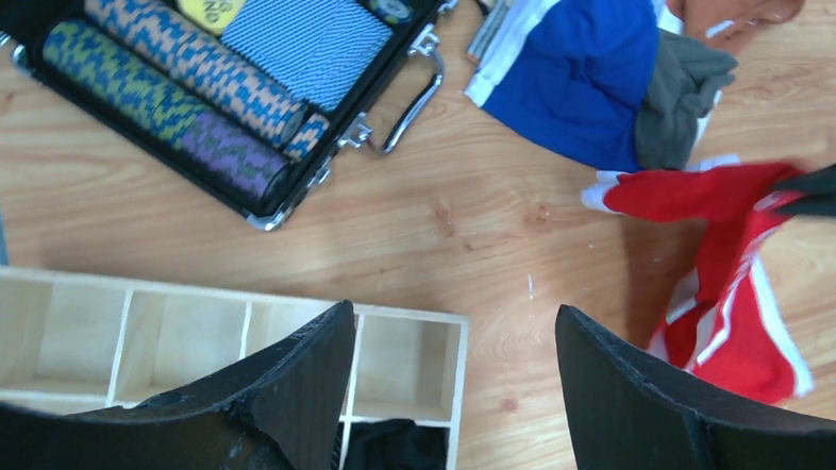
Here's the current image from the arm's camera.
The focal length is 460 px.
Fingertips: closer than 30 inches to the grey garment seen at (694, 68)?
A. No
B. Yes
B

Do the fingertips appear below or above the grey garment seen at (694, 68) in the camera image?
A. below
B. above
A

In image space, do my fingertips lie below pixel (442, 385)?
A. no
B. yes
A

